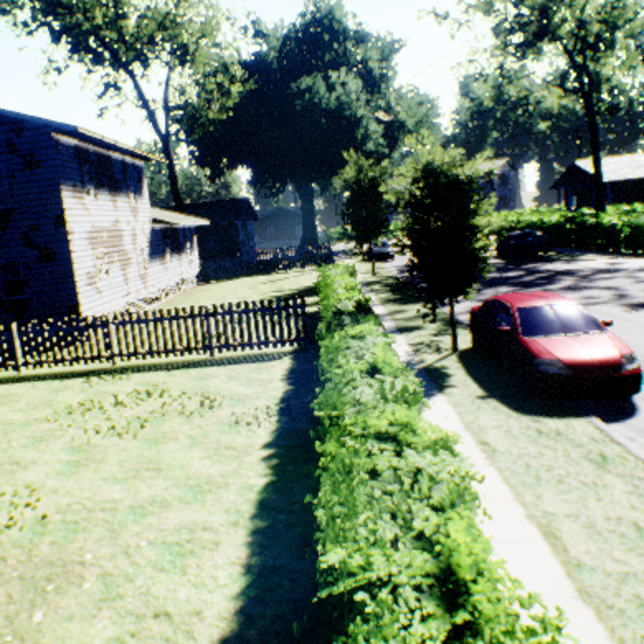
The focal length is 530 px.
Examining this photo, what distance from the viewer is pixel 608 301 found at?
1881 centimetres

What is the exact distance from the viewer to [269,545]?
6.46 metres

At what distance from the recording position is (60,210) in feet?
62.8

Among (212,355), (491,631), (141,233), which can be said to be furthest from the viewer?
(141,233)

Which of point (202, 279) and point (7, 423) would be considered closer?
point (7, 423)

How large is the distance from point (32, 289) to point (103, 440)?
12404mm

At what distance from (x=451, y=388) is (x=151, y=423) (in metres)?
6.23

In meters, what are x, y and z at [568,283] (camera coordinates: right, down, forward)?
(10.35, -1.70, 23.31)

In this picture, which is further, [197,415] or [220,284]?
[220,284]

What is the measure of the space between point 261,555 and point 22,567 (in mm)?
2967

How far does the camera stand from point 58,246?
1941 centimetres

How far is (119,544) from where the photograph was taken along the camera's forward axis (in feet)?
21.9

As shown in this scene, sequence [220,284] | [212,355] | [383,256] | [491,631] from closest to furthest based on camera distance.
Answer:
1. [491,631]
2. [212,355]
3. [220,284]
4. [383,256]

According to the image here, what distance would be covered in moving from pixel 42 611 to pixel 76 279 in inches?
643

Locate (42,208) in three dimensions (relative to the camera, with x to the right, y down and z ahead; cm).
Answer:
(-1070, -432, 1912)

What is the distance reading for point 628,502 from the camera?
6691 millimetres

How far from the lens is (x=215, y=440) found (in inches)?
383

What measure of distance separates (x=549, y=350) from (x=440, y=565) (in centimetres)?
771

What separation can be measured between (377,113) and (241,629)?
63289 mm

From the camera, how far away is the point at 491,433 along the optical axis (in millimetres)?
8877

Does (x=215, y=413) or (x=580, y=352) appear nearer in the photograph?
(x=580, y=352)

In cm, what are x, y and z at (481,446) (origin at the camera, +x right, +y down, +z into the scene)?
(240, 189, 844)

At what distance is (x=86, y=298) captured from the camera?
20391mm
